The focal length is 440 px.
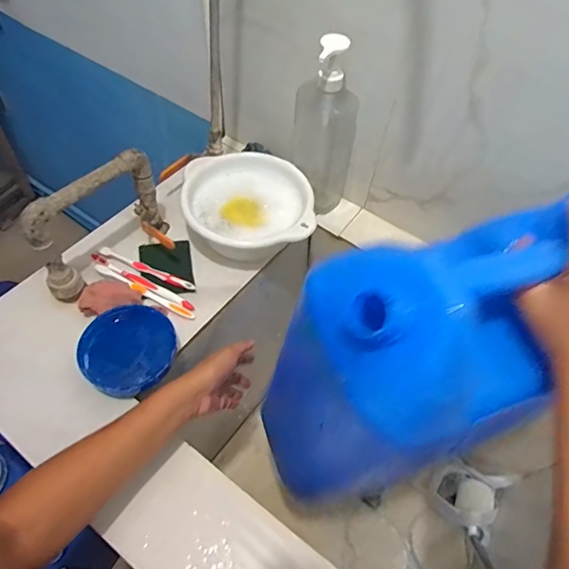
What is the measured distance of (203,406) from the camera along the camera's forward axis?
20.67 inches

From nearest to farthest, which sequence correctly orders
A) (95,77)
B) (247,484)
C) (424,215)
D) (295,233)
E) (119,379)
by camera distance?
1. (119,379)
2. (295,233)
3. (424,215)
4. (247,484)
5. (95,77)

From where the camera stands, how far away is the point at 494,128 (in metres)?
0.568

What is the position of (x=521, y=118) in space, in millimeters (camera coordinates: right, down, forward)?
(293, -205, 543)

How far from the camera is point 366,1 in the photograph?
1.855 ft

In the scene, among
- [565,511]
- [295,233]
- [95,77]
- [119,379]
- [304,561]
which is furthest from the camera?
[95,77]

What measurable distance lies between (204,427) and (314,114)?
66.5 cm

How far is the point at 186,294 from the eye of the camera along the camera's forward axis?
0.671 meters

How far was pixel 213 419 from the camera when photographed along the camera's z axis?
95.1 cm

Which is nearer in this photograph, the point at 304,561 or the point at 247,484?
the point at 304,561

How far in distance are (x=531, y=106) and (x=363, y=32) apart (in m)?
0.235

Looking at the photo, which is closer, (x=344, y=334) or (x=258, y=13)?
(x=344, y=334)

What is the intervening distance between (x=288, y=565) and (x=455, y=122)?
0.583 m

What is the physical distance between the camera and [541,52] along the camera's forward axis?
19.52 inches

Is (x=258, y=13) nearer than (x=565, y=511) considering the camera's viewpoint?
No

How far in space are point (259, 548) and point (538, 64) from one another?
0.634 metres

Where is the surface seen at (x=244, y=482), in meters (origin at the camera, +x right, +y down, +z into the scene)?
(-0.084, 0.417, 0.929)

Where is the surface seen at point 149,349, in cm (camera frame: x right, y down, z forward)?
(-18.4, 8.8, 59.9)

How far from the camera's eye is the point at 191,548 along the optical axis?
48.9 cm

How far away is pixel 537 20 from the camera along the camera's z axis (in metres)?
0.482

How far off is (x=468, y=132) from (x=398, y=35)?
0.156m

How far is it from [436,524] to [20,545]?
2.510 feet

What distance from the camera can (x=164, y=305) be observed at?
659 mm
